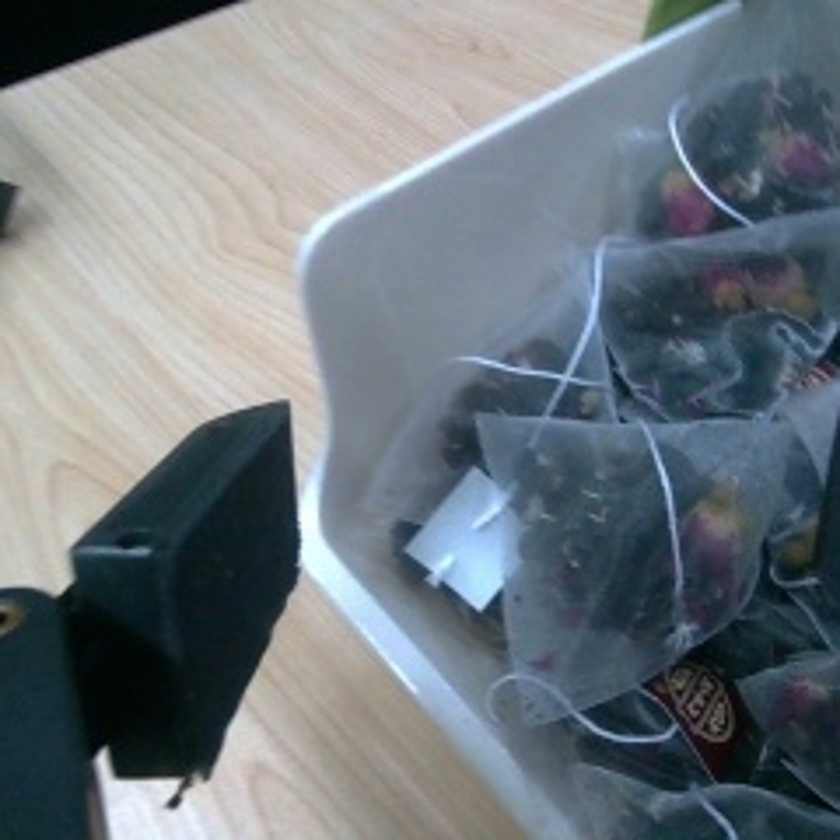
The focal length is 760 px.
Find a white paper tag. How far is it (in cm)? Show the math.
Location: (463, 540)
Edges: (442, 581), (506, 503)
Size in the image = √((506 − 442)² + (581 − 503)²) = 101 px
True size ≈ 1.9 cm
Depth = focal length × true size / size in the image = 760 × 1.9 / 101 = 14.3 cm
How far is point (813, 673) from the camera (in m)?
0.12
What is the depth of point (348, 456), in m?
0.15
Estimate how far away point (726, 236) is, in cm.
13.6
